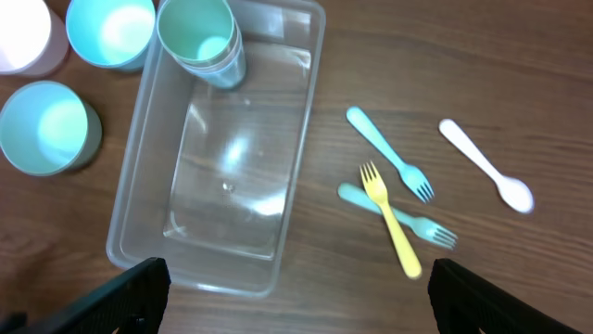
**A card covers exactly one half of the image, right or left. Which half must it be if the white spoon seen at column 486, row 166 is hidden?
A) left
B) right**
B

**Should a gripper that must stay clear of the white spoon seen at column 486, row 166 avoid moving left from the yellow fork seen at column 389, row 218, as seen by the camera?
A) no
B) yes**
A

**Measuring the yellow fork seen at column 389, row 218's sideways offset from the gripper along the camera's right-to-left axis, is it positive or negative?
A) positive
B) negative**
B

